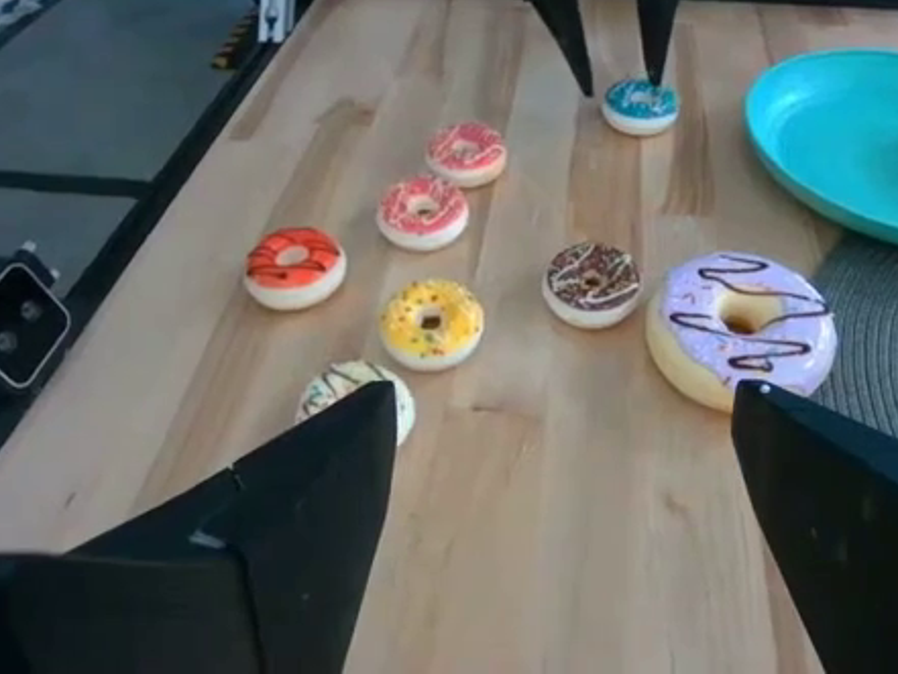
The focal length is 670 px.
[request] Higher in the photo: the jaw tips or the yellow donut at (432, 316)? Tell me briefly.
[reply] The yellow donut at (432, 316) is higher in the photo.
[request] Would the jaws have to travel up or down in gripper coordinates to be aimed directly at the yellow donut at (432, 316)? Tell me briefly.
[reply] The gripper should go down.
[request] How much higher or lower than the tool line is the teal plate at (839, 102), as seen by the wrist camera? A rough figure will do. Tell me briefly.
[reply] Target offset 25 mm up.
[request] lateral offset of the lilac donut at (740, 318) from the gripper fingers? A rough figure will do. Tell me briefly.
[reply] Around 91 mm to the right.
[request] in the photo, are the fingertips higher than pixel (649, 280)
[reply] No.
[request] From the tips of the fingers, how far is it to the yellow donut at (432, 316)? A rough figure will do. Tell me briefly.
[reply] About 211 mm straight-line.
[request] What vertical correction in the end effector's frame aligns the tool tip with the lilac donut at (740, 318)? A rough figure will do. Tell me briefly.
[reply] Move 58 mm down.
